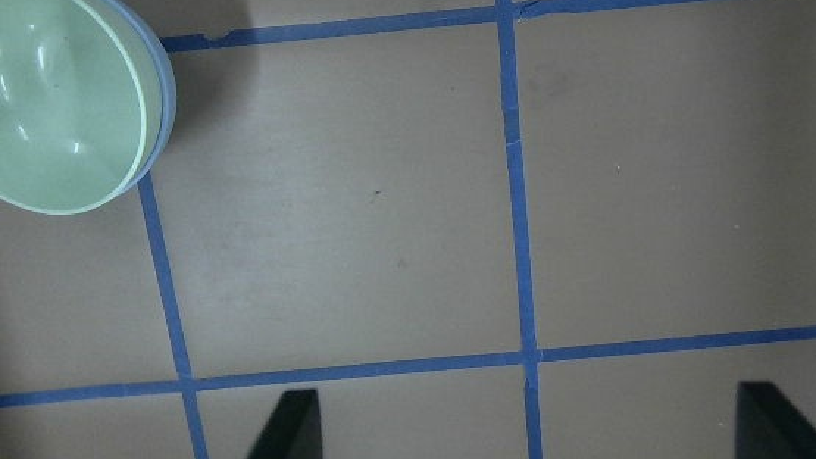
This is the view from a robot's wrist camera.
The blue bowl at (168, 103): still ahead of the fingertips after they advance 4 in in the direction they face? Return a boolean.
true
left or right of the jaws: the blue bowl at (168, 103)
left
